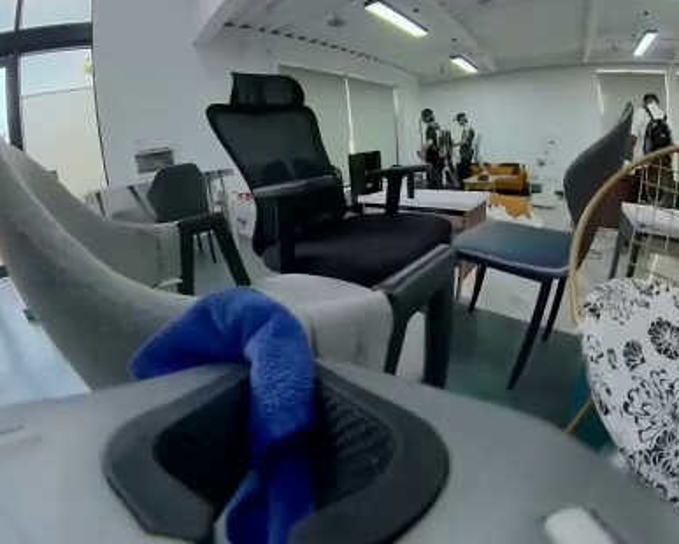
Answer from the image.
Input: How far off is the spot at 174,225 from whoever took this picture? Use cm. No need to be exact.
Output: ~45 cm
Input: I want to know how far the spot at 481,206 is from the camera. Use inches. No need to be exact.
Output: ~49 in
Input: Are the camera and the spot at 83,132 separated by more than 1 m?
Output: Yes
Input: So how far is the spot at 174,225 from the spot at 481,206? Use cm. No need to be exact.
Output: ~132 cm
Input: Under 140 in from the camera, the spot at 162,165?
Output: Yes
